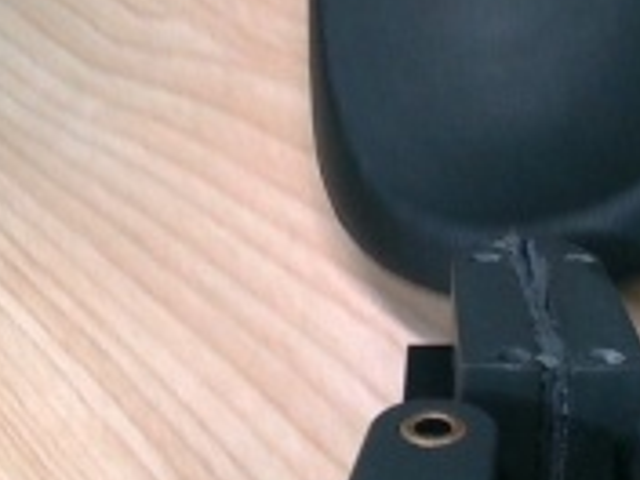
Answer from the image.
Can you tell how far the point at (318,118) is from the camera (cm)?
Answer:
Close to 14.7cm.
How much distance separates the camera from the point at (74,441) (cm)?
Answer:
Looks like 16.4cm.
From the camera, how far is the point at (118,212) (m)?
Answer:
The depth is 0.189m.
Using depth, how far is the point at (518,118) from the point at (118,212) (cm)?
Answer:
10.2cm or so.
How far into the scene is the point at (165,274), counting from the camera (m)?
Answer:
It's about 0.174m away.
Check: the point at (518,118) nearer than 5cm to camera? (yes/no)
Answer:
No
